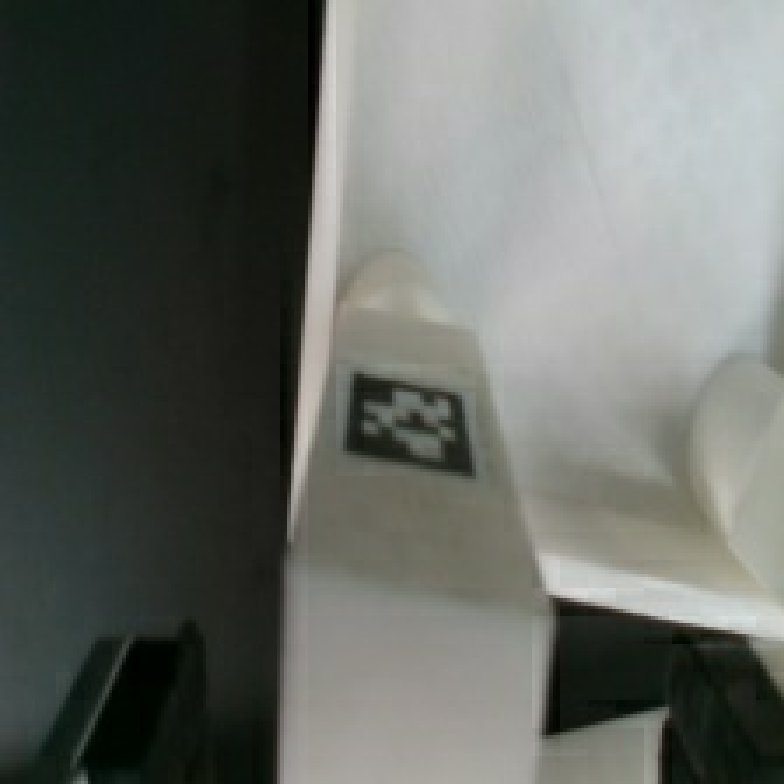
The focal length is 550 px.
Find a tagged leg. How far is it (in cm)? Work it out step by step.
Location: (414, 526)
Endpoints: (299, 521), (519, 521)
Apparent span = 519 − 299 = 220 px
Physical span ≈ 2.8 cm
Depth = focal length × physical span / apparent span = 550 × 2.8 / 220 = 7.0 cm
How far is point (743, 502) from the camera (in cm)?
15.8
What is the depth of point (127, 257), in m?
0.151
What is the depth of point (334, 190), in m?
0.127
